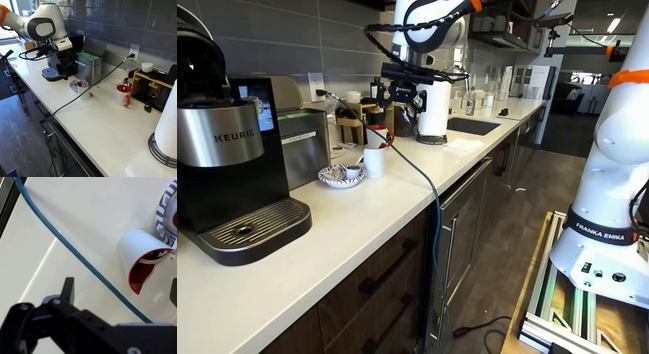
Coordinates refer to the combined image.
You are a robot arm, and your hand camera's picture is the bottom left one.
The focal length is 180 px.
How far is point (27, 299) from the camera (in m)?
0.407
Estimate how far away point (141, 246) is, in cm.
27.3
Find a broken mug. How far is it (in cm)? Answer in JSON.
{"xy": [135, 243], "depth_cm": 29.2}
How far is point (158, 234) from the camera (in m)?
0.364
